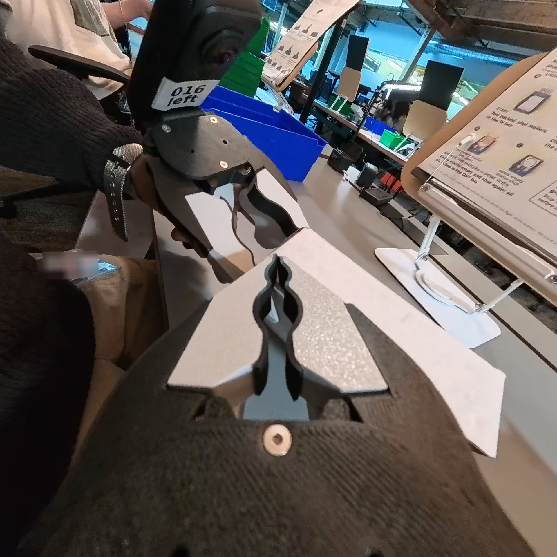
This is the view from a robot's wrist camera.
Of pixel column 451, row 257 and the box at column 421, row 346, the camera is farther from pixel column 451, row 257.
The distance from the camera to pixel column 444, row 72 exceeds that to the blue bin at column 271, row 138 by 106.3 centimetres.
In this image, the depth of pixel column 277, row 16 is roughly 466.7 centimetres.
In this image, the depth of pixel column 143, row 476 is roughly 4.5 centimetres.
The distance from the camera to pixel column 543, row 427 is 29.3 centimetres.
